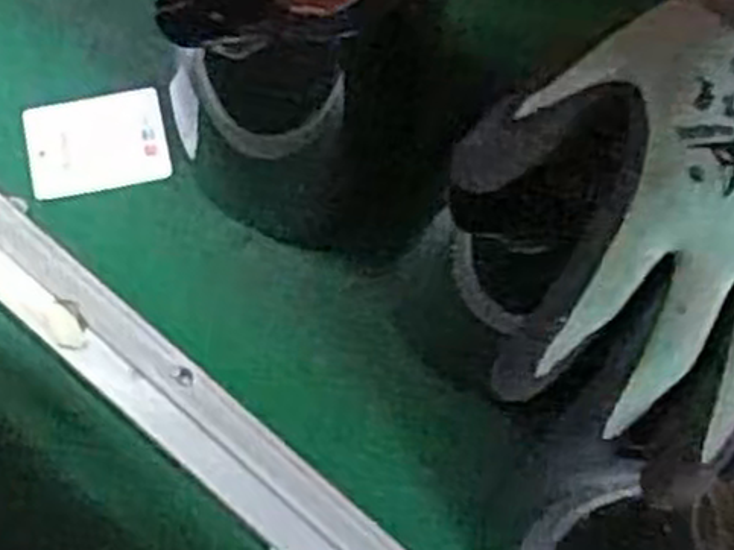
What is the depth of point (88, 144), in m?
0.576
